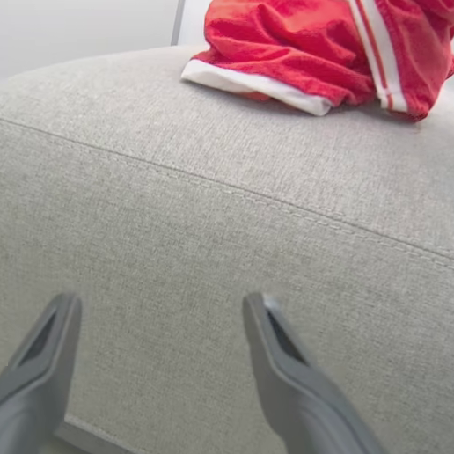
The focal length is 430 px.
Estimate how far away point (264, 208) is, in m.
0.235
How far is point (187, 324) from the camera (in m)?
0.255
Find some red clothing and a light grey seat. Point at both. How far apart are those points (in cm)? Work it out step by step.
Red clothing: at (317, 42), depth ≈ 28.4 cm
Light grey seat: at (317, 280), depth ≈ 22.5 cm
Gap across the image ≈ 16.0 cm
Depth gap = 28.4 - 22.5 = 5.9 cm
Straight-line distance = sqrt(gap across the image^2 + depth gap^2) = sqrt(16.0^2 + 5.9^2) = 17.1 cm
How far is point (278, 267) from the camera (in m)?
0.230
